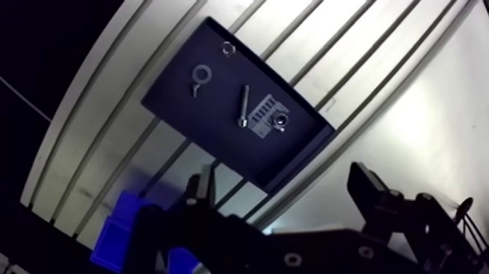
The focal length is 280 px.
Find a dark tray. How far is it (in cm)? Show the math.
Location: (268, 158)
Edge pixels: (173, 58), (306, 164)
Size in pixels = sqrt((306 - 173)^2 + (164 - 58)^2) = 170 px
Real size: about 21.4 cm
Distance = focal length * real size / size in pixels = 280 * 21.4 / 170 = 35.2 cm
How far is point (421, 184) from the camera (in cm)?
42.3
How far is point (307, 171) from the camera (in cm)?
40.2
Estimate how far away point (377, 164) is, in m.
0.394
